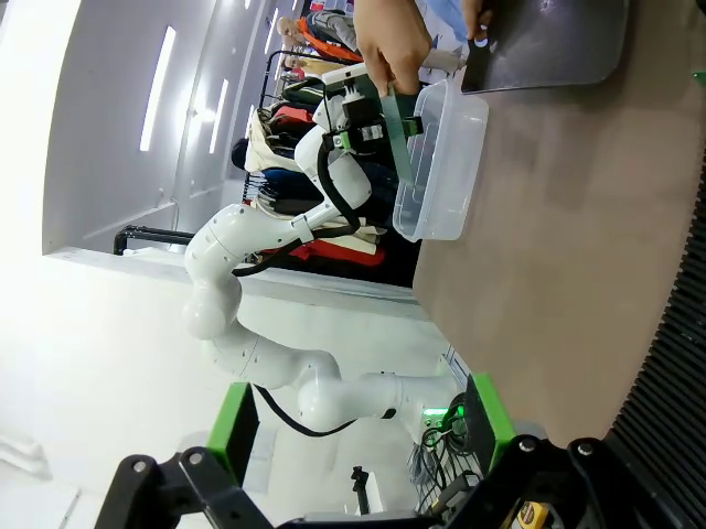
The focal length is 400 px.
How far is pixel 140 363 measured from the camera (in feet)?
6.445

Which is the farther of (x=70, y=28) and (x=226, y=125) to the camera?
(x=226, y=125)

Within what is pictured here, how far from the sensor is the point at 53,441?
2.080 meters

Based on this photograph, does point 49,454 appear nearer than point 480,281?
No

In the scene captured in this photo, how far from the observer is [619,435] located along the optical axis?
0.291m

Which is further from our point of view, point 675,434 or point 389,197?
point 389,197

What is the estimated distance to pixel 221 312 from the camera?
2.515 ft

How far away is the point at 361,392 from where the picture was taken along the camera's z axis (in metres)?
0.907

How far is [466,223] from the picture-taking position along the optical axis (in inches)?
30.24

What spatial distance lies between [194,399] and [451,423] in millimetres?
1672

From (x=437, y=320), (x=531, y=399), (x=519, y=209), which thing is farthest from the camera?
(x=437, y=320)

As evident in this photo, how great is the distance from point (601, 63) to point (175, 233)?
7.260 ft

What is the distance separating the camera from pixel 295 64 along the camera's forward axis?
4342mm

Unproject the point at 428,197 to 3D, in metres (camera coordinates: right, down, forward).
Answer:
(0.137, -0.139, 0.715)

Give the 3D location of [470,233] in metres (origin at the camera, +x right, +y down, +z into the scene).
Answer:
(0.224, -0.077, 0.740)

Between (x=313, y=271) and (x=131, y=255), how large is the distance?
1.097 meters

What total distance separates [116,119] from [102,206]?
0.623 m

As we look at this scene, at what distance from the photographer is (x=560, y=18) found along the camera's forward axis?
428 millimetres

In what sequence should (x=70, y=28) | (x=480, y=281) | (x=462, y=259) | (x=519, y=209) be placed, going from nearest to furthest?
(x=519, y=209) → (x=480, y=281) → (x=462, y=259) → (x=70, y=28)

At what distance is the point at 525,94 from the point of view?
1.928 ft

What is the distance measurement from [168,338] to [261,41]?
6182 millimetres

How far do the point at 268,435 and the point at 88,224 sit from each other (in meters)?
1.806

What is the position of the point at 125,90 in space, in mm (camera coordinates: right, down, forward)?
(-1620, -1293, 2284)
